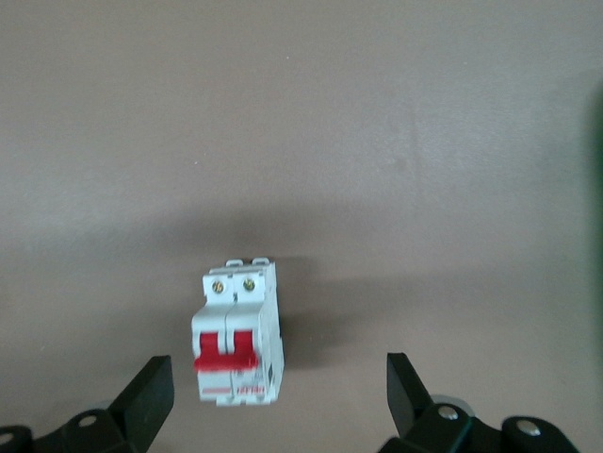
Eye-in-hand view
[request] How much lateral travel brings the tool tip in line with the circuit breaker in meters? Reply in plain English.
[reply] It comes to 0.023 m left.
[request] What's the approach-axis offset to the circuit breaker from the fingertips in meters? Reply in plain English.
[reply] Around 0.022 m to go.
